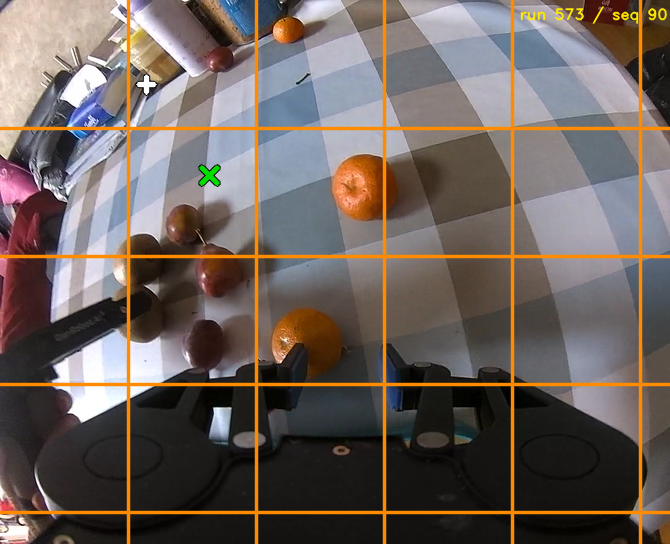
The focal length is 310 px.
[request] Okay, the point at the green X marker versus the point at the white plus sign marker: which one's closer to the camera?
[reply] The point at the green X marker.
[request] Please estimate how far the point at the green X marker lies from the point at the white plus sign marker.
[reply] 393 millimetres.
